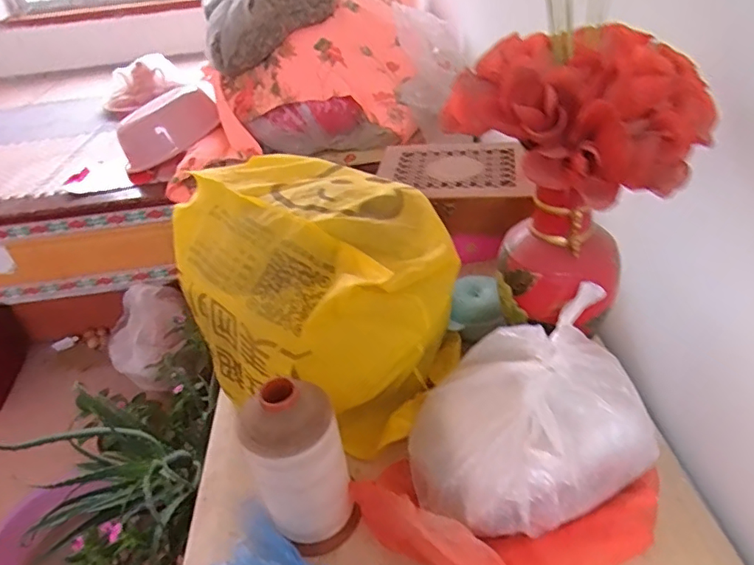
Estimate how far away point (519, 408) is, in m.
0.506
